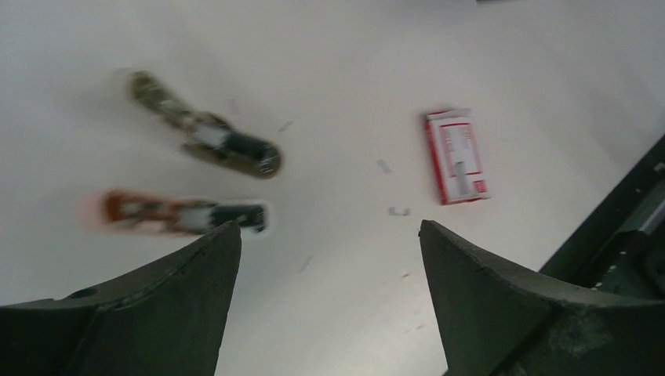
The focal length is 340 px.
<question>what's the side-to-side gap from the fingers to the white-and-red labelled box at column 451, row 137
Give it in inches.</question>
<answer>4 to the right</answer>
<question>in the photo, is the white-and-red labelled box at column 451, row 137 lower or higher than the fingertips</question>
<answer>higher</answer>
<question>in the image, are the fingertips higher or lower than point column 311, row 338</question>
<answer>higher</answer>
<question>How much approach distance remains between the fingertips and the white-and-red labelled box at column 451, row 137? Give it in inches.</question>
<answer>5</answer>
